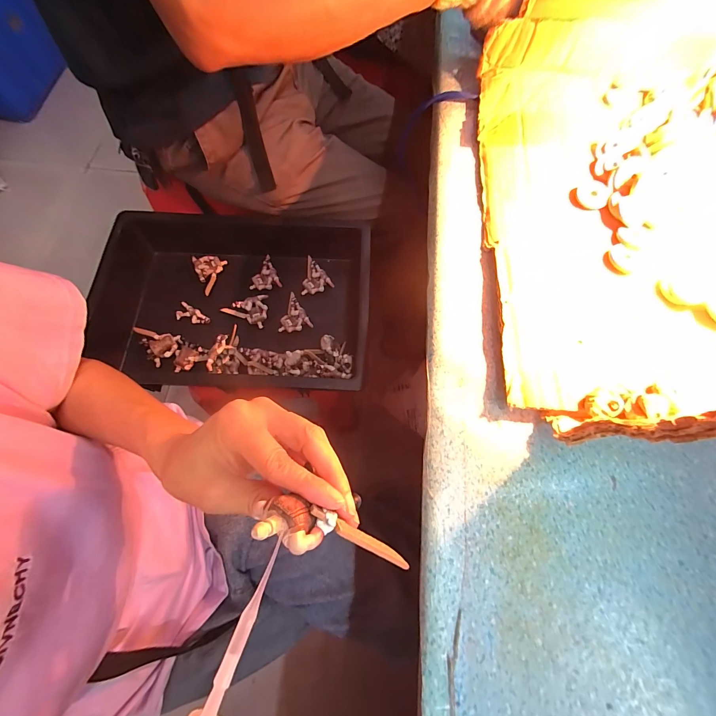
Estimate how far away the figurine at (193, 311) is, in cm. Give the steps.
Opposite edges: (180, 304), (210, 320)
True size: about 6.5 cm
Size in the image = sqrt((210 - 180)^2 + (320 - 304)^2) = 34 px
Focal length: about 320 px
Distance from the camera = focal length * true size / size in the image = 320 * 6.5 / 34 = 61.2 cm
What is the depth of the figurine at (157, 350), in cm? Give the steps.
Opposite edges: (132, 328), (181, 342)
True size: about 9.0 cm
Size in the image = sqrt((181 - 132)^2 + (342 - 328)^2) = 51 px
Distance from the camera = focal length * true size / size in the image = 320 * 9.0 / 51 = 56.5 cm
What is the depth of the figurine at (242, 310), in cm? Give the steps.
Opposite edges: (220, 309), (268, 309)
True size: about 8.8 cm
Size in the image = 268 - 220 = 48 px
Distance from the camera = focal length * true size / size in the image = 320 * 8.8 / 48 = 58.7 cm
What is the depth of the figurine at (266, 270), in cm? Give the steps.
Opposite edges: (267, 254), (267, 290)
True size: about 7.0 cm
Size in the image = 290 - 254 = 36 px
Distance from the camera = focal length * true size / size in the image = 320 * 7.0 / 36 = 62.2 cm
